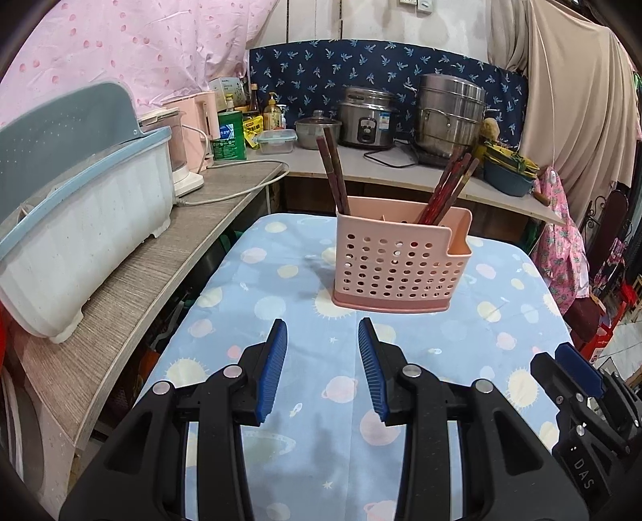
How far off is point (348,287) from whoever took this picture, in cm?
Roughly 33.6 centimeters
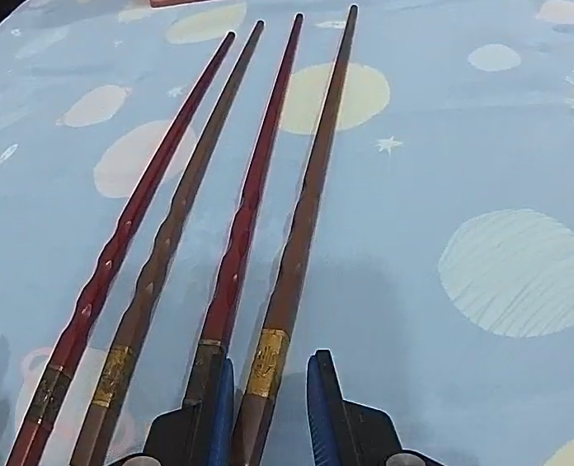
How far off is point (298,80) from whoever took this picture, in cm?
Roughly 22.5 centimeters
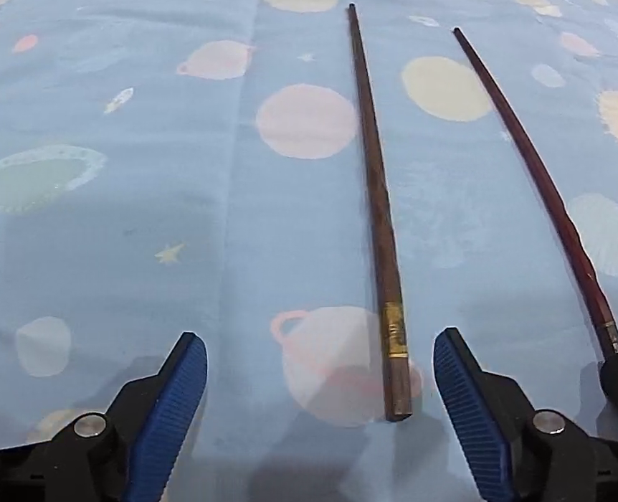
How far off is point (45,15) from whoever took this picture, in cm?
Roughly 23.7 centimeters
